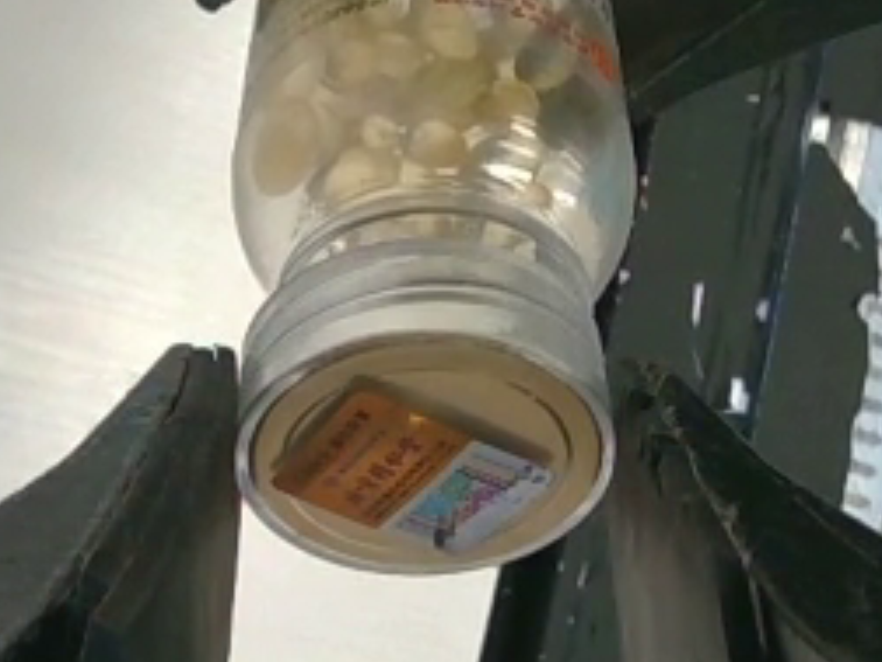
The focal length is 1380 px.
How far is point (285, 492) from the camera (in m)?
0.101
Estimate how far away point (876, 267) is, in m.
0.472
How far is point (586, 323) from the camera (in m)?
0.144
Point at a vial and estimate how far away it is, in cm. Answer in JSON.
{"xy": [432, 152], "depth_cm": 15.5}
